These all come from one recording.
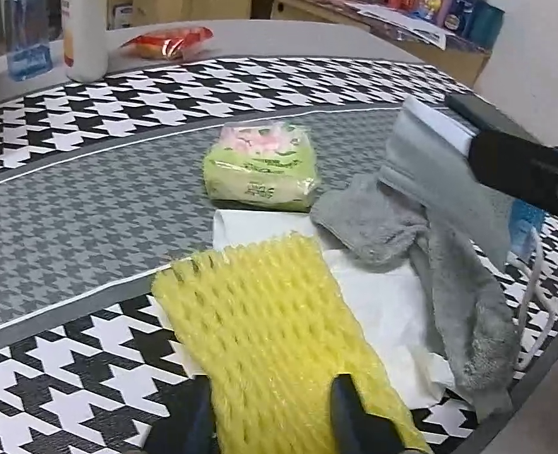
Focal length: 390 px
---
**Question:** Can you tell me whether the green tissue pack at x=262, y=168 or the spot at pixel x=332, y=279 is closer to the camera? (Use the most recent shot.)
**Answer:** the spot at pixel x=332, y=279

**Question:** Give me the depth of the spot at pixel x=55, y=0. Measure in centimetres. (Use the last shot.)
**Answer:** roughly 240.8 cm

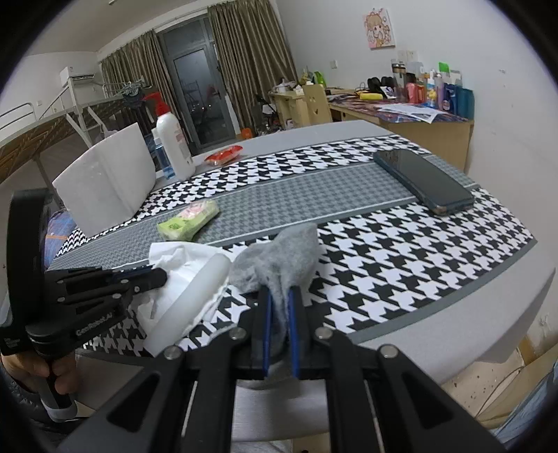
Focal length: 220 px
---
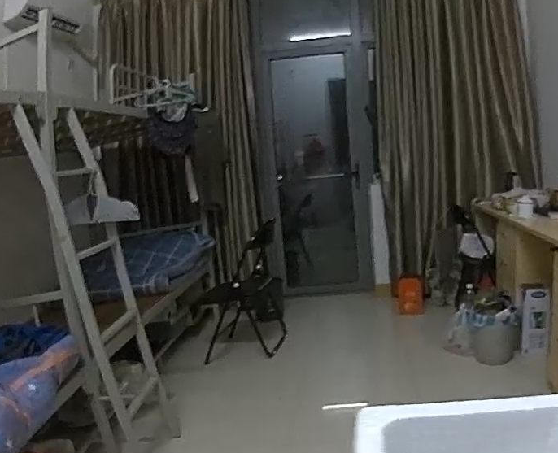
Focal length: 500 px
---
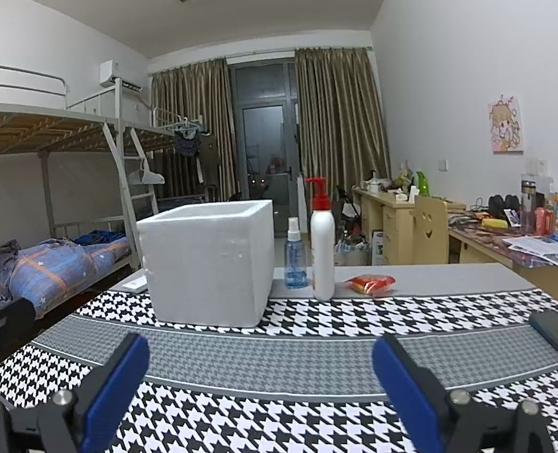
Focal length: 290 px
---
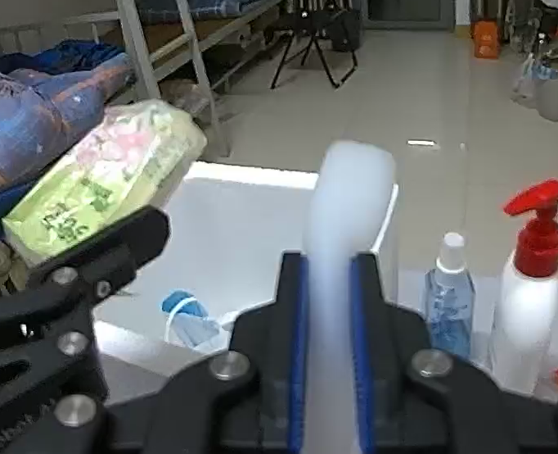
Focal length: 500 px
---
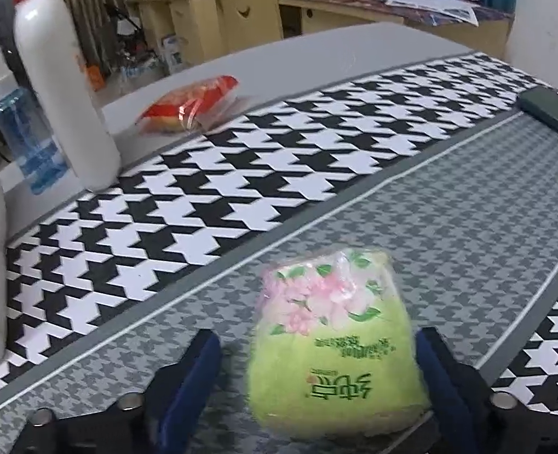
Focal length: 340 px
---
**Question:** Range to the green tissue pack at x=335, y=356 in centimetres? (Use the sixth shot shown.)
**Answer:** roughly 10.5 cm

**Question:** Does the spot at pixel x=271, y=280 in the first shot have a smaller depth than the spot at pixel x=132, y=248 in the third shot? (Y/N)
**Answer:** Y

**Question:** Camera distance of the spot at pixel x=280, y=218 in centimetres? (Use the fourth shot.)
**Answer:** roughly 425.7 cm

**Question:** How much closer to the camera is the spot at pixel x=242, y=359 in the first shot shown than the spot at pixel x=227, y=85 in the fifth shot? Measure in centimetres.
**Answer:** 295.4 cm

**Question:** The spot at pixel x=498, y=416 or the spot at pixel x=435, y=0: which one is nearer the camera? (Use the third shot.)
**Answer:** the spot at pixel x=498, y=416

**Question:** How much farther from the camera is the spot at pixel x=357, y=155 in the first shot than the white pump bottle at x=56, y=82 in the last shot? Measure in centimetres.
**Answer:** 10.3 cm

